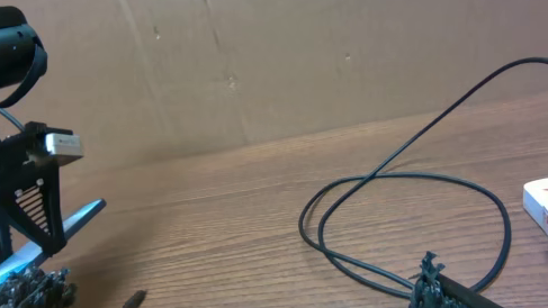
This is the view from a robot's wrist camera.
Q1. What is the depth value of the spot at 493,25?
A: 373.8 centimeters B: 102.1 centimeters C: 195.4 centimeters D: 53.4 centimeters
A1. D

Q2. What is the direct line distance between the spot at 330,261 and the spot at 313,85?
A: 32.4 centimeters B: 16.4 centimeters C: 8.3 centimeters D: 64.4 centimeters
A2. A

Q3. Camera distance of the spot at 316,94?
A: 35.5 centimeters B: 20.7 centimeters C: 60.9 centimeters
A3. C

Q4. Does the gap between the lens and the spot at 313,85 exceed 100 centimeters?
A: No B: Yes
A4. A

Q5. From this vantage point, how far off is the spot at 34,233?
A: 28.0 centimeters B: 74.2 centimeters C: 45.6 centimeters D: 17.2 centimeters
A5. A

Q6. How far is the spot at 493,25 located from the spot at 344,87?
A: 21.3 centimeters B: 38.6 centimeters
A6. A

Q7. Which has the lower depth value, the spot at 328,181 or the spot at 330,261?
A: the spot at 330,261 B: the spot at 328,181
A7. A

